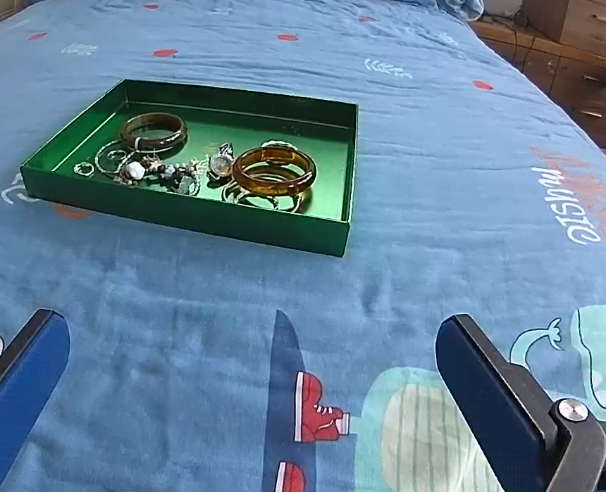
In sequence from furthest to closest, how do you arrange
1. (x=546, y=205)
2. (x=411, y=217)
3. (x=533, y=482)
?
(x=546, y=205), (x=411, y=217), (x=533, y=482)

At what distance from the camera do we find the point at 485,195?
1.394 feet

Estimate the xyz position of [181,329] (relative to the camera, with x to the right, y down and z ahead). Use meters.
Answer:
(-0.079, 0.056, 0.276)

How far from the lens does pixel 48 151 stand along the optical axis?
36.5cm

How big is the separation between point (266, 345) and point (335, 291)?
0.225ft

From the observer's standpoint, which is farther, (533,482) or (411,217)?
(411,217)

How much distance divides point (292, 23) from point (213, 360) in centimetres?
81.4

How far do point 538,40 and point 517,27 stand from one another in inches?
5.68

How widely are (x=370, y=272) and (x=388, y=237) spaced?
45 millimetres

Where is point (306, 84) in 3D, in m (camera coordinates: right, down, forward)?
(0.008, -0.233, 0.602)

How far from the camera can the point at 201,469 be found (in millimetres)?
213

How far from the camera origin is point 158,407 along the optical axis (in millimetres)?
235

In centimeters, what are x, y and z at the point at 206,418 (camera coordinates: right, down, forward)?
(-5.3, 10.2, 23.5)

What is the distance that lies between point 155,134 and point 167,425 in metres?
0.332

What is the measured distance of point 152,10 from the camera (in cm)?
90.3

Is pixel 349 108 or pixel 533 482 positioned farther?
pixel 349 108

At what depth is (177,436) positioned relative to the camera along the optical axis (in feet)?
0.737

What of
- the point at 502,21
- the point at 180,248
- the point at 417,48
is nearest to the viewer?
the point at 180,248

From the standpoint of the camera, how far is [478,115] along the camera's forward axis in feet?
1.915

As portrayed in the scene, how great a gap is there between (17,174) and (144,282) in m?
0.212

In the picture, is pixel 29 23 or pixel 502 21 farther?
pixel 502 21

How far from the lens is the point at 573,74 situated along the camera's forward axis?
144.2cm

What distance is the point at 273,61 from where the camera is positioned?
2.151ft
